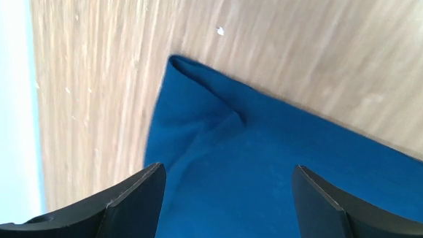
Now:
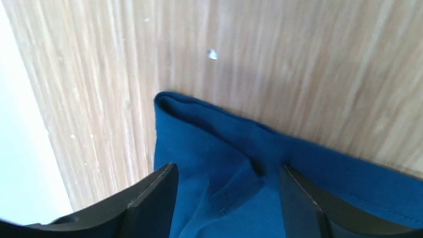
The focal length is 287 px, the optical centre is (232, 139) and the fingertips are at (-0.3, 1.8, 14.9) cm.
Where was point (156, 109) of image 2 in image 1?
[165, 68]
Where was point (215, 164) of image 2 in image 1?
[208, 115]
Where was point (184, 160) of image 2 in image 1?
[181, 112]
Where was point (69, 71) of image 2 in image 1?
[83, 29]
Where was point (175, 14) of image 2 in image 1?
out of view
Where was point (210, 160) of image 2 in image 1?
[204, 112]
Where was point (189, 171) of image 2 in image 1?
[184, 120]
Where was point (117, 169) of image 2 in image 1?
[108, 123]
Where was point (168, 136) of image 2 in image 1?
[170, 90]
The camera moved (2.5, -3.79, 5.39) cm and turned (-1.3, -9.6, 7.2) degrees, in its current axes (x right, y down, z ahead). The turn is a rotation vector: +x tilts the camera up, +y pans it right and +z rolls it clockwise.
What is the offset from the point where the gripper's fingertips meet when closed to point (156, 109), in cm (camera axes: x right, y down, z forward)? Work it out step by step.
Match in image 1: (165, 68)
Lens distortion: small
With the camera's turn undone = (165, 68) rotated by (1.3, 9.6, -7.2) degrees = (205, 69)
Disparity in x = 205 − 156 = 49 px
Pixels from centre = 205 − 232 = -27 px
Depth = (focal length × move right − pixels from centre × move ahead) / disparity = (287 × 2.5 − (-27) × 5.39) / 49 = (717.5 − (-145.53)) / 49 = 863.03 / 49 = 17.6 cm
Right of the camera = (x − centre x) × depth / focal length = (156 − 232) × 17.6 / 287 = -4.7 cm
Down from the camera = (y − centre y) × depth / focal length = (109 − 139) × 17.6 / 287 = -1.8 cm
From the fingertips = (right, down, depth) − fingertips = (-4.7, -1.8, 17.6) − (-0.3, 1.8, 14.9) = (-4.4, -3.6, 2.7) cm
If I closed now, would that point be between the fingertips? no
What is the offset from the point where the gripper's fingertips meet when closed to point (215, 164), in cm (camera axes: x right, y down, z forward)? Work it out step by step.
Match in image 1: (208, 115)
Lens distortion: small
With the camera's turn undone = (208, 115) rotated by (1.3, 9.6, -7.2) degrees = (253, 109)
Disparity in y = 109 − 164 = -55 px
Pixels from centre = 109 − 139 = -30 px
Depth = (focal length × move down − pixels from centre × move ahead) / disparity = (287 × (-3.79) − (-30) × 5.39) / (-55) = (-1087.73 − (-161.7)) / (-55) = -926.03 / (-55) = 16.8 cm
Right of the camera = (x − centre x) × depth / focal length = (215 − 232) × 16.8 / 287 = -1.0 cm
Down from the camera = (y − centre y) × depth / focal length = (164 − 139) × 16.8 / 287 = 1.5 cm
From the fingertips = (right, down, depth) − fingertips = (-1.0, 1.5, 16.8) − (-0.3, 1.8, 14.9) = (-0.7, -0.3, 1.9) cm
If I closed now, would that point be between the fingertips? maybe
